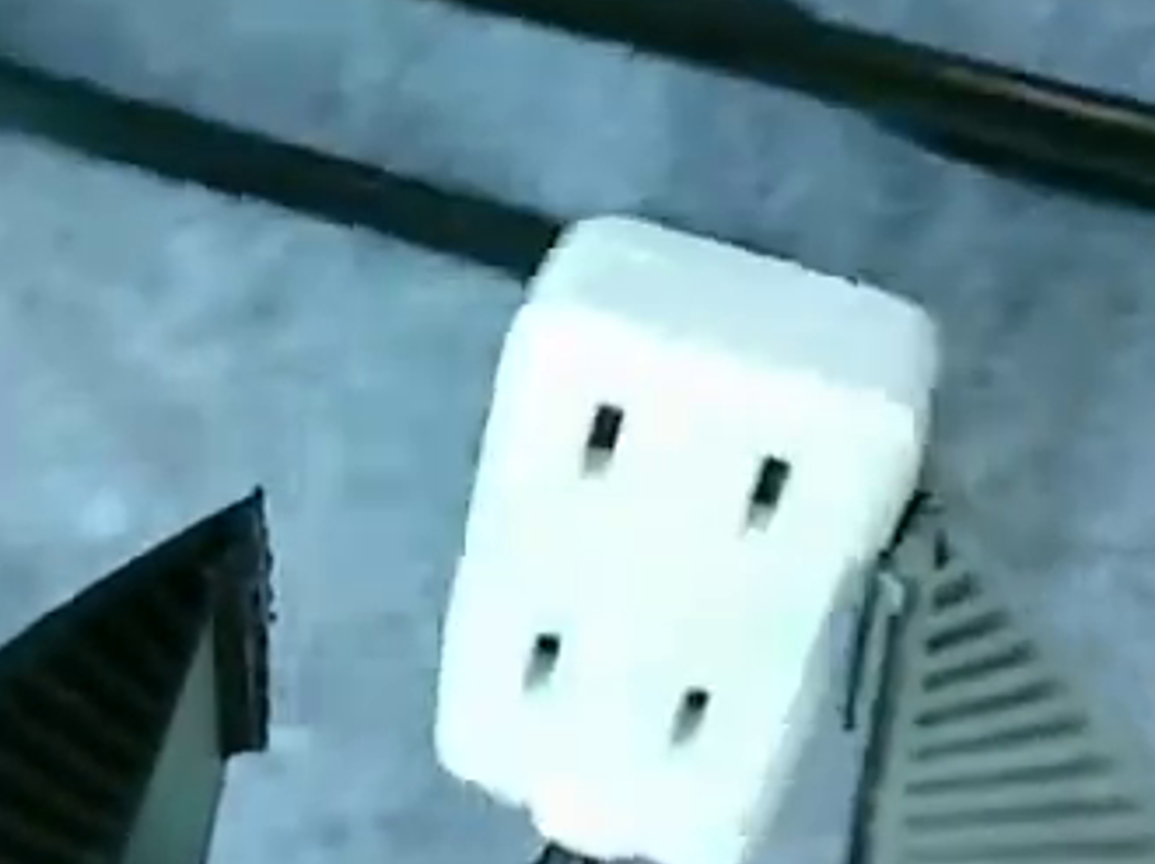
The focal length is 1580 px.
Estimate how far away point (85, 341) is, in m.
0.128
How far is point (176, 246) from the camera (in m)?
0.124
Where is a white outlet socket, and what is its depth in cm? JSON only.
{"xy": [687, 547], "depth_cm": 11.5}
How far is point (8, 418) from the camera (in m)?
0.132
